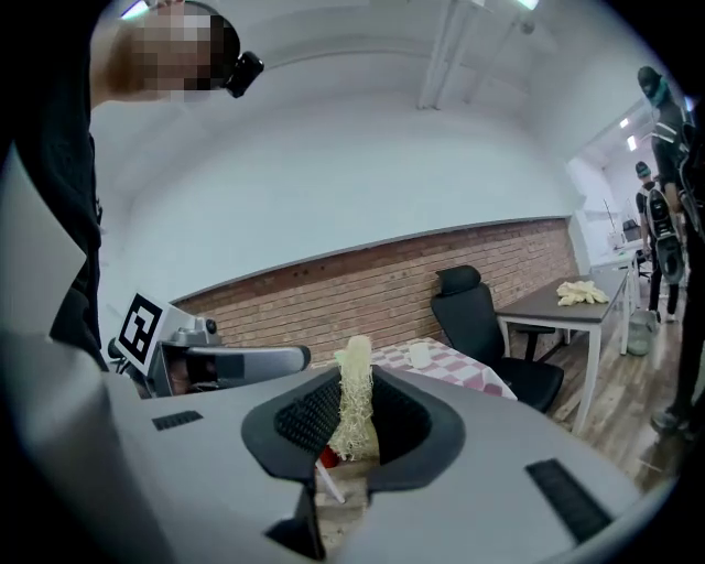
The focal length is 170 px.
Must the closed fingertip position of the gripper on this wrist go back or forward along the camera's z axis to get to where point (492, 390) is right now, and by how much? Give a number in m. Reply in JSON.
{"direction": "forward", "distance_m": 0.353}

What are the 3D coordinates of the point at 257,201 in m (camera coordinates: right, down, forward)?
(-0.710, -0.605, 1.028)

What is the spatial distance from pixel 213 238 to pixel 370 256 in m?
1.203

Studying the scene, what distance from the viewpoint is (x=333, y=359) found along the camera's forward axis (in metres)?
1.097

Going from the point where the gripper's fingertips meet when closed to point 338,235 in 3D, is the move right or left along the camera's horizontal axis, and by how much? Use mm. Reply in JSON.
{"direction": "left", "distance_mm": 100}

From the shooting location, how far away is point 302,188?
3.417ft

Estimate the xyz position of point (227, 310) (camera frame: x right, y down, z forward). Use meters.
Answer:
(-1.016, 0.202, 1.125)

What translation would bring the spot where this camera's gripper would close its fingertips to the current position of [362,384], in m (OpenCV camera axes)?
(0.011, 0.009, -0.013)

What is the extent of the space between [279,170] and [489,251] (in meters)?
1.818

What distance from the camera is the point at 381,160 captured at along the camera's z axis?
1.080 m

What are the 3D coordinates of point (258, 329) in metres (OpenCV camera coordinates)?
(-0.723, 0.336, 1.114)

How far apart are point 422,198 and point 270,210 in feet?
3.512

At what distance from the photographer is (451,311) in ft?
3.177

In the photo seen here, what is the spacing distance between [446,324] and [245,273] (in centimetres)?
134.1

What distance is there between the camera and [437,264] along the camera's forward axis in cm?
116.6

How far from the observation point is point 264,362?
122 mm

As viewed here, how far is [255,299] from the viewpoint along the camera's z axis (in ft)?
3.730

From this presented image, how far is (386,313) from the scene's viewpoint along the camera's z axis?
113.1 centimetres

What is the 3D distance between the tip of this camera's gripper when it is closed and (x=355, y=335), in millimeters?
1050

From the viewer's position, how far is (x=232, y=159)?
104.4 cm

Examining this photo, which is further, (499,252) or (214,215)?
(499,252)

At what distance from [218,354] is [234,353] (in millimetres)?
14

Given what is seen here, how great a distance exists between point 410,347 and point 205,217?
66.99 inches
